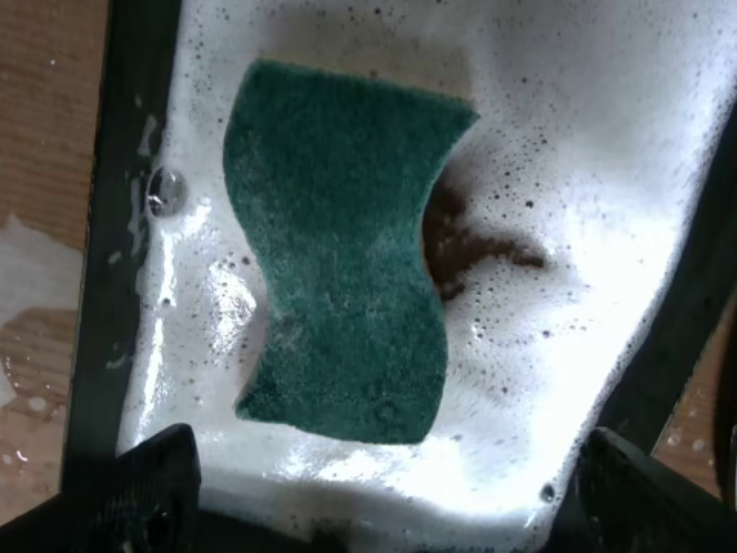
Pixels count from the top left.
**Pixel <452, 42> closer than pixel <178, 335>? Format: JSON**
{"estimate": true}

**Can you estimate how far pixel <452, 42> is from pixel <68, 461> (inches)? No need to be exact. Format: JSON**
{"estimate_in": 7}

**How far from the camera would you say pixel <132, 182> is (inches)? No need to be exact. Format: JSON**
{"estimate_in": 6}

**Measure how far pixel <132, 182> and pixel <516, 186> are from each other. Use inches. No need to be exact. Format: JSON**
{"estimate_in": 5}

